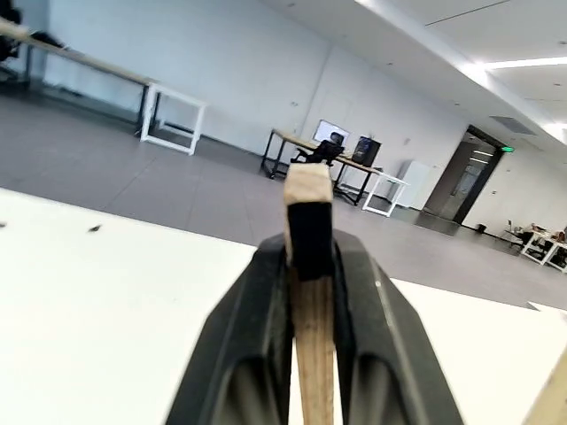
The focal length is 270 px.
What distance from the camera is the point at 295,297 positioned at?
80 mm

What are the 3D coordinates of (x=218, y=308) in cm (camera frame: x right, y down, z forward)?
(-1.8, 2.0, 6.4)

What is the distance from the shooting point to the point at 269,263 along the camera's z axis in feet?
0.238

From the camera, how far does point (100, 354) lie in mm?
236

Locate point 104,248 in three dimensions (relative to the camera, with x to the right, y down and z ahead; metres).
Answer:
(-0.255, 0.029, 0.359)

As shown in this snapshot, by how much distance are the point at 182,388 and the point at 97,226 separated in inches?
17.17

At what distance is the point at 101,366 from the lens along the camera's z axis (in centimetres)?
22.8

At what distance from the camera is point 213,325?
0.061 meters

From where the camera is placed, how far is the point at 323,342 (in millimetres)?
86

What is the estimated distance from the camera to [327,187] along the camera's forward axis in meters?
0.072

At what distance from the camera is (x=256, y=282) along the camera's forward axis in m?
0.067

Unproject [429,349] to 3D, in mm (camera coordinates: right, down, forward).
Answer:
(28, 26, 56)

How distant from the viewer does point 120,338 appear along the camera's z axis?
0.843ft

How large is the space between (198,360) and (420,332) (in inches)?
1.88
